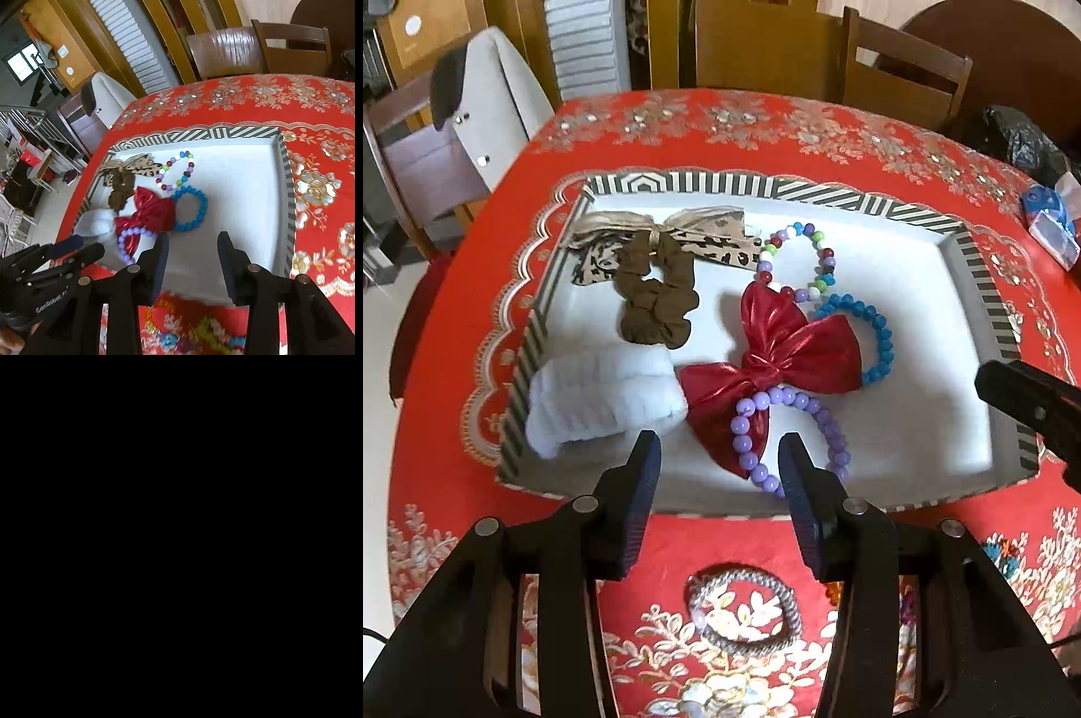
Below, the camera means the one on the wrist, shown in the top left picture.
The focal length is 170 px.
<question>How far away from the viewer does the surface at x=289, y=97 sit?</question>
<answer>The depth is 28.7 cm.</answer>
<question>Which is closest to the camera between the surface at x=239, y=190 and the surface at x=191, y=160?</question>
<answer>That would be the surface at x=239, y=190.</answer>
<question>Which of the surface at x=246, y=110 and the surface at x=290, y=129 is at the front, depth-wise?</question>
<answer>Should be the surface at x=290, y=129.</answer>
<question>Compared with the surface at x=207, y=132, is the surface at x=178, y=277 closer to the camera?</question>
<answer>Yes</answer>
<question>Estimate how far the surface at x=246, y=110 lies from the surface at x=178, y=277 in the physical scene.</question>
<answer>It's about 32.2 cm.</answer>
